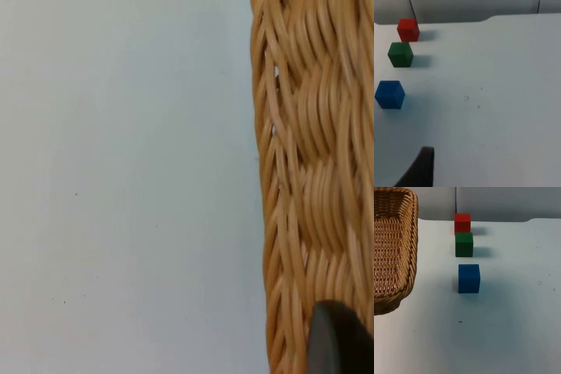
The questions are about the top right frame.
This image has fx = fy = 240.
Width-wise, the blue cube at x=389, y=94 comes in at 7.5 cm.
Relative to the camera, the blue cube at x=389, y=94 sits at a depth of 54.3 cm.
